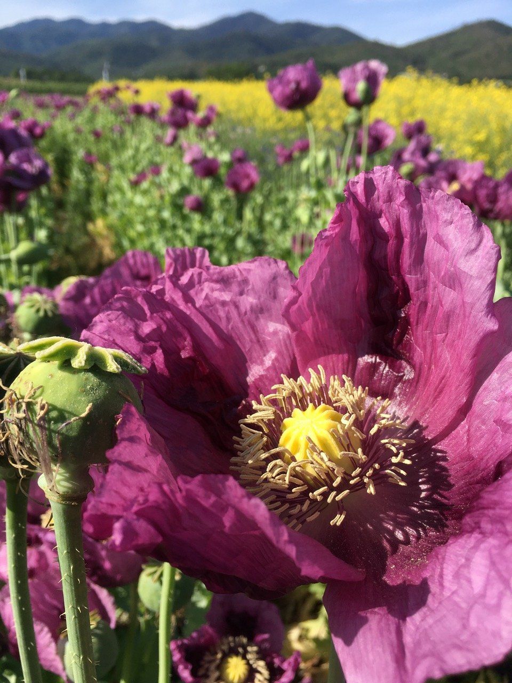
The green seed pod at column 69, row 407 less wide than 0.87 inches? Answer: nope
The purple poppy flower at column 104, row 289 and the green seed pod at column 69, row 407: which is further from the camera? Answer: the purple poppy flower
